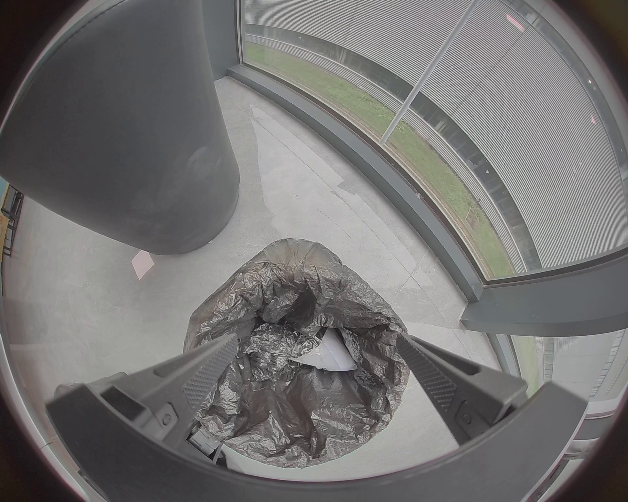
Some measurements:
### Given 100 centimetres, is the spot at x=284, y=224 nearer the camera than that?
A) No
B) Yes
B)

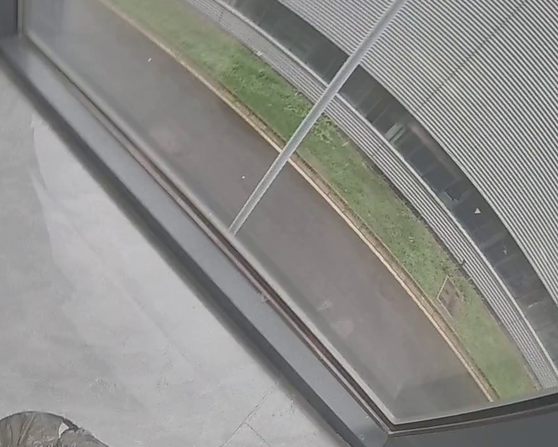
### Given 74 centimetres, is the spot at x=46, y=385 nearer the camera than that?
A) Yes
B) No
A)

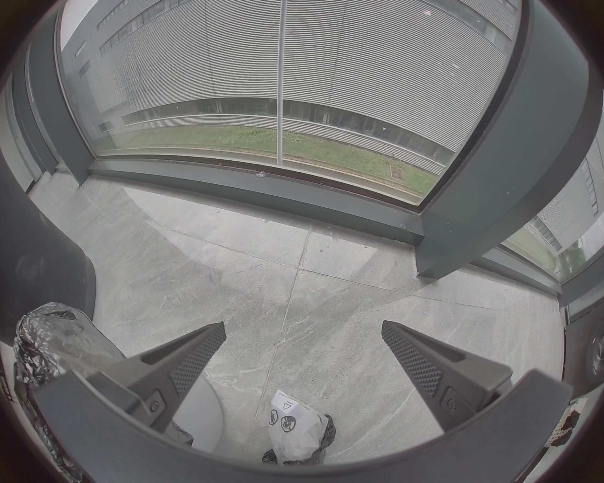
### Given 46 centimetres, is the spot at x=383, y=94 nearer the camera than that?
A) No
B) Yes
B)

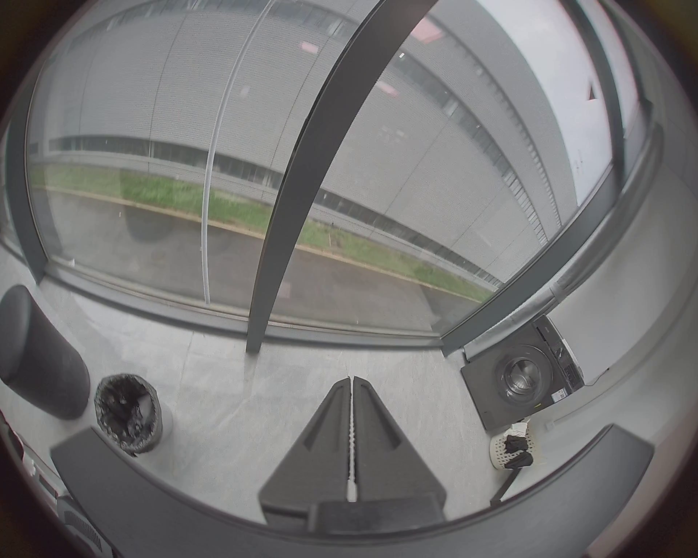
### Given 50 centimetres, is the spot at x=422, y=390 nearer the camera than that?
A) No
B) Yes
A)

